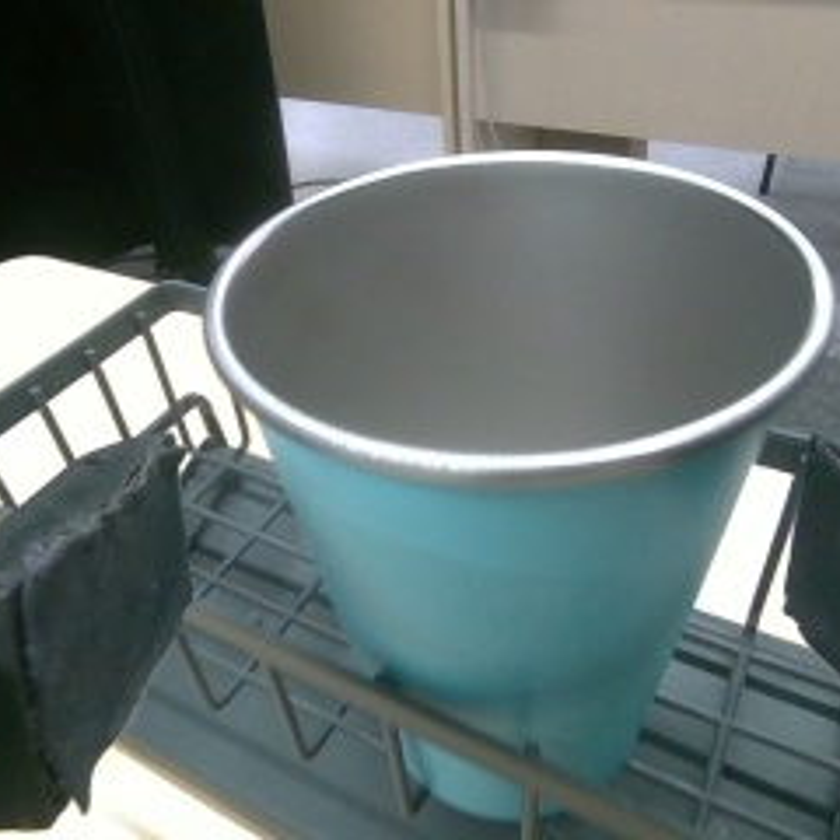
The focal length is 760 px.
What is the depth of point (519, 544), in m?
0.085
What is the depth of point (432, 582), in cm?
9.6
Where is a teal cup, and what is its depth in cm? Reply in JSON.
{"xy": [516, 330], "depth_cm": 15.3}
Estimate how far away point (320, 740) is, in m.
0.202
